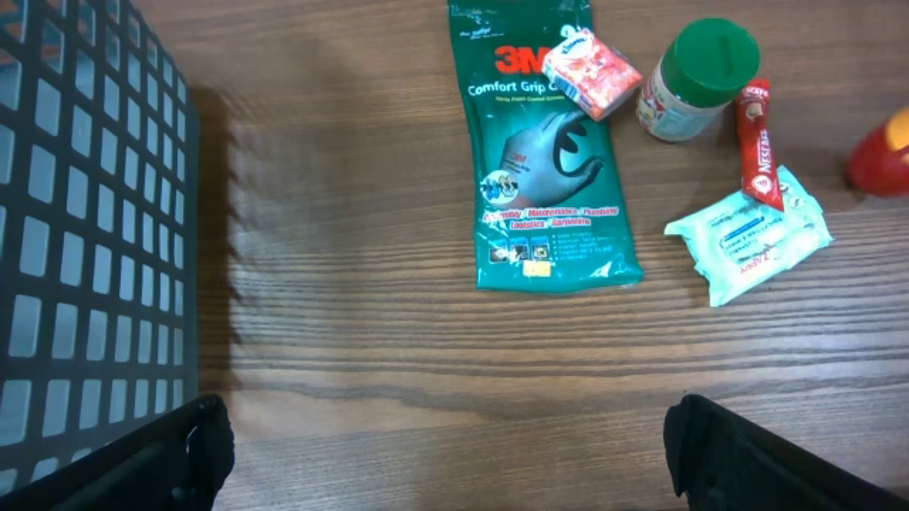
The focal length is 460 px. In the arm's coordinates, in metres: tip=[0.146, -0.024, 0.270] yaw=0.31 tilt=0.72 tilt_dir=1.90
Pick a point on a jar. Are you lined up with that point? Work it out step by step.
Jar: pixel (708, 64)
Spot straight below the gripper: (459, 391)
Error right in the picture ≈ 0.187 m
Error up in the picture ≈ 0.240 m
Picture right, in the arm's axes = (cos(yaw), sin(yaw)) = (cos(0.31), sin(0.31)) = (0.952, 0.305)
Picture up, in the arm's axes = (-sin(yaw), cos(yaw)) = (-0.305, 0.952)
Move = error right * picture right + error up * picture up = 0.187 * (0.952, 0.305) + 0.240 * (-0.305, 0.952) = (0.105, 0.286) m
Goal = tip + move = (0.146, -0.024) + (0.105, 0.286) = (0.251, 0.262) m
Distance to move = sqrt(0.105^2 + 0.286^2) = 0.305 m
Lined up (within 0.02 m)? 0.305 >= 0.02, so no
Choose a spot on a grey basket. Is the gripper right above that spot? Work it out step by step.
Grey basket: pixel (100, 125)
Spot straight below the gripper: (459, 391)
Error right in the picture ≈ -0.208 m
Error up in the picture ≈ 0.148 m
Picture right, in the arm's axes = (cos(yaw), sin(yaw)) = (cos(0.31), sin(0.31)) = (0.952, 0.305)
Picture up, in the arm's axes = (-sin(yaw), cos(yaw)) = (-0.305, 0.952)
Move = error right * picture right + error up * picture up = -0.208 * (0.952, 0.305) + 0.148 * (-0.305, 0.952) = (-0.243, 0.077) m
Goal = tip + move = (0.146, -0.024) + (-0.243, 0.077) = (-0.097, 0.053) m
Distance to move = sqrt((-0.243)^2 + 0.077^2) = 0.255 m
Lined up (within 0.02 m)? 0.255 >= 0.02, so no
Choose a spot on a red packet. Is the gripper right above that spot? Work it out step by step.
Red packet: pixel (759, 162)
Spot straight below the gripper: (459, 391)
Error right in the picture ≈ 0.247 m
Error up in the picture ≈ 0.183 m
Picture right, in the arm's axes = (cos(yaw), sin(yaw)) = (cos(0.31), sin(0.31)) = (0.952, 0.305)
Picture up, in the arm's axes = (-sin(yaw), cos(yaw)) = (-0.305, 0.952)
Move = error right * picture right + error up * picture up = 0.247 * (0.952, 0.305) + 0.183 * (-0.305, 0.952) = (0.179, 0.250) m
Goal = tip + move = (0.146, -0.024) + (0.179, 0.250) = (0.325, 0.226) m
Distance to move = sqrt(0.179^2 + 0.250^2) = 0.307 m
Lined up (within 0.02 m)? 0.307 >= 0.02, so no
